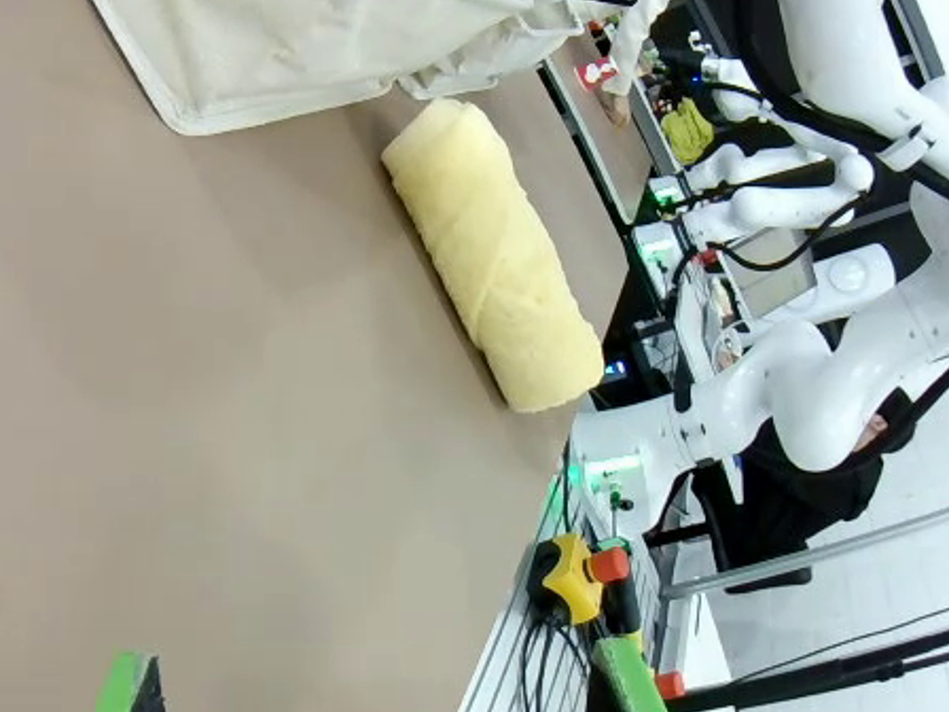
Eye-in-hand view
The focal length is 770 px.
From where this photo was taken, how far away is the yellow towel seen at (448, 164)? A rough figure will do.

I'd estimate 19in.

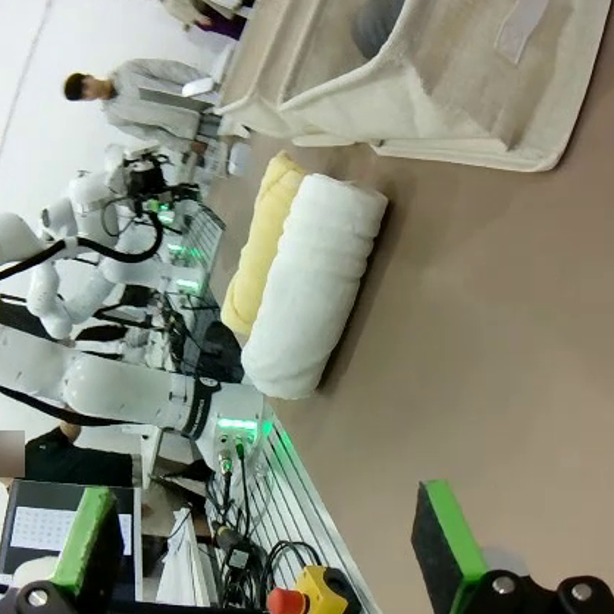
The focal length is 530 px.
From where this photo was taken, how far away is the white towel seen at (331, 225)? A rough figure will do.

I'd estimate 18in.

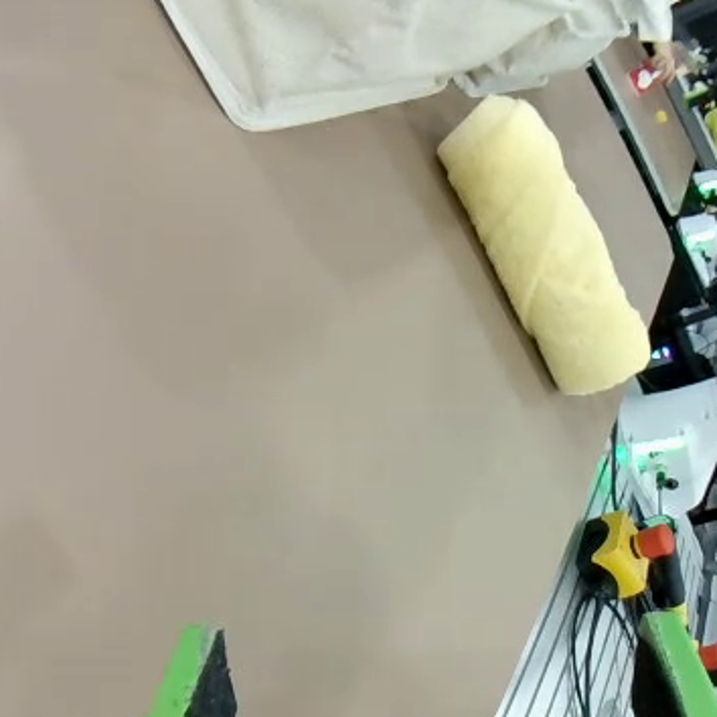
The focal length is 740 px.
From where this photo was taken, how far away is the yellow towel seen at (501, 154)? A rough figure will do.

I'd estimate 18in.

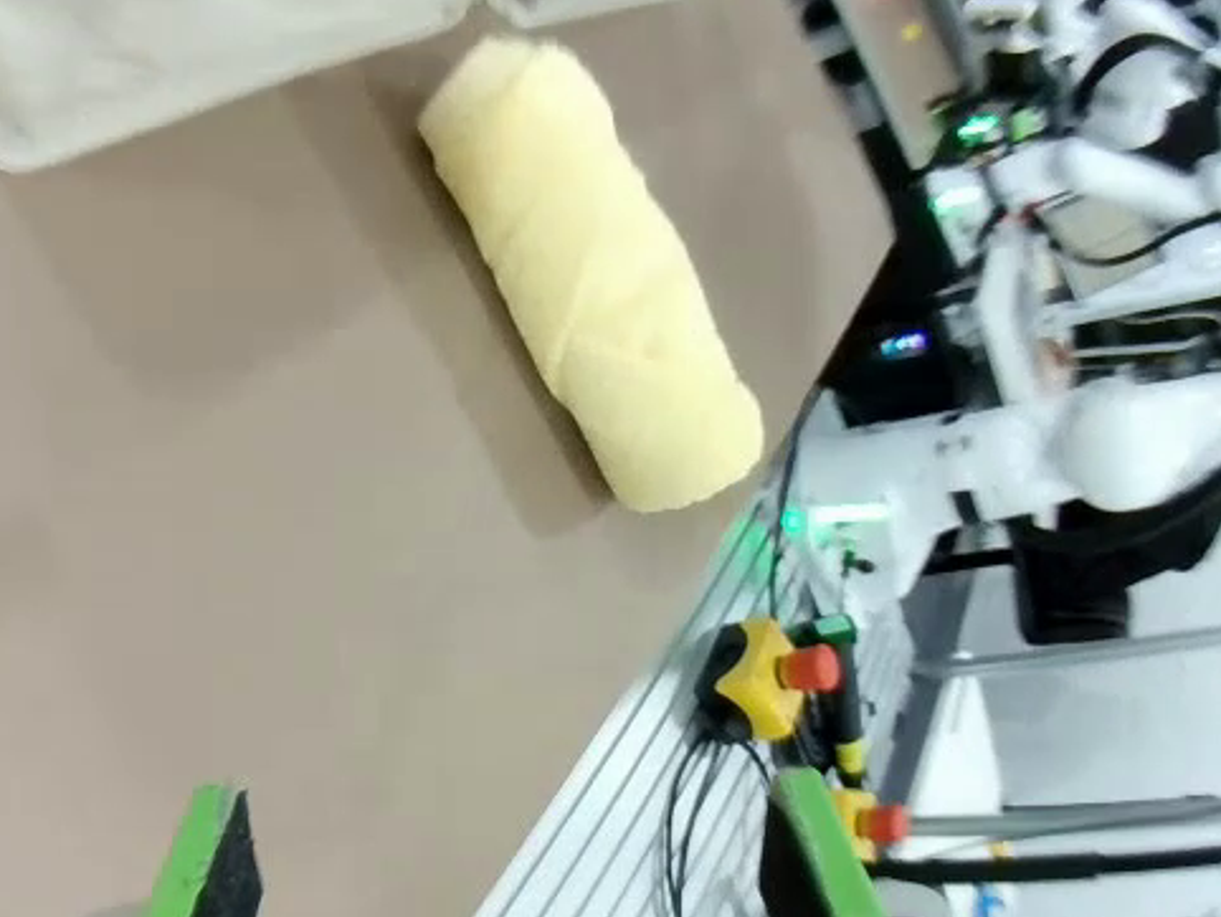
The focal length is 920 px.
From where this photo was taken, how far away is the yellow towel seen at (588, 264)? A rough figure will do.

I'd estimate 15in.

